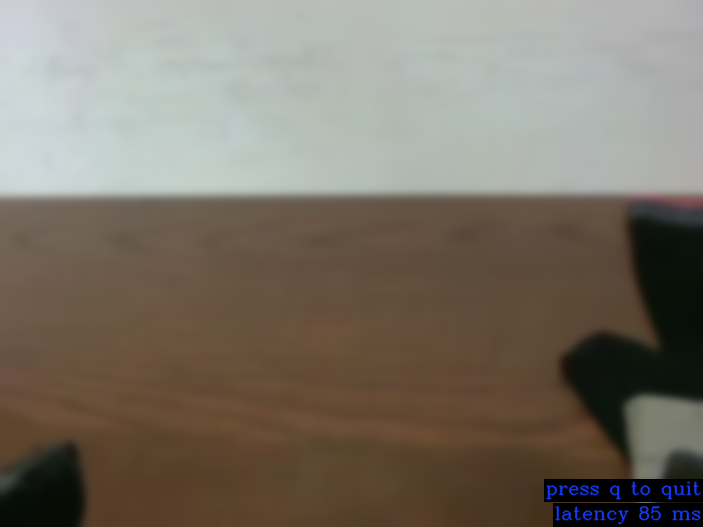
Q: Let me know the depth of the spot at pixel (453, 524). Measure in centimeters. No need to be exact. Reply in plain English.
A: The camera is separated from the spot at pixel (453, 524) by 27 cm.
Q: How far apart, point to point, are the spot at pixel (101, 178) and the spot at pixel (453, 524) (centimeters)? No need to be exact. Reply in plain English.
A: The estimated distance from the spot at pixel (453, 524) to the spot at pixel (101, 178) is 56 cm.
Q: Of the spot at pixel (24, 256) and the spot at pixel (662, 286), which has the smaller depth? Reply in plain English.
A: Of the spot at pixel (24, 256) and the spot at pixel (662, 286), the camera is closer to the spot at pixel (662, 286).
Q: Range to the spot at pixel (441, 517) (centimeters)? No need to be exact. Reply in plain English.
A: From the viewpoint of this photo, the spot at pixel (441, 517) is 28 cm away.
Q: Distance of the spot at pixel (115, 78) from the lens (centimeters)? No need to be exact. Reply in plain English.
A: The distance from the camera to the spot at pixel (115, 78) is 60 cm.
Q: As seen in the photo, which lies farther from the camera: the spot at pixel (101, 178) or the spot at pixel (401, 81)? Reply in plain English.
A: Of the spot at pixel (101, 178) and the spot at pixel (401, 81), the more distant from the viewpoint is the spot at pixel (101, 178).
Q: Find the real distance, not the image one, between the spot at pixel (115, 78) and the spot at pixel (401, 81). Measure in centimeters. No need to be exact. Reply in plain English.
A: Measured point to point, the spot at pixel (115, 78) and the spot at pixel (401, 81) are 29 cm apart.
